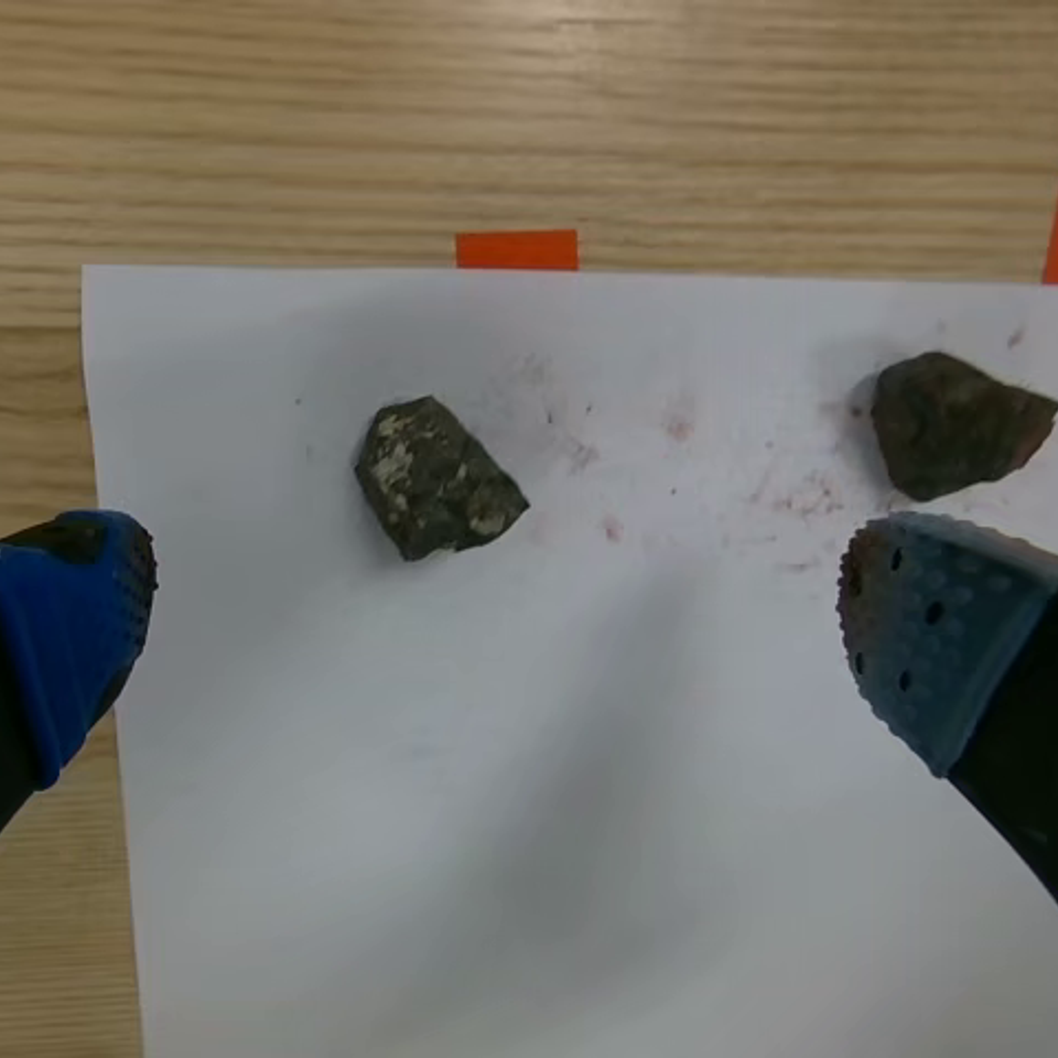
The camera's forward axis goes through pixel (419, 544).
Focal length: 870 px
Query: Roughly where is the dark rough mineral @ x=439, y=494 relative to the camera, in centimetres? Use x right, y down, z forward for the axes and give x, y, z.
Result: 0.3, -0.8, 13.3
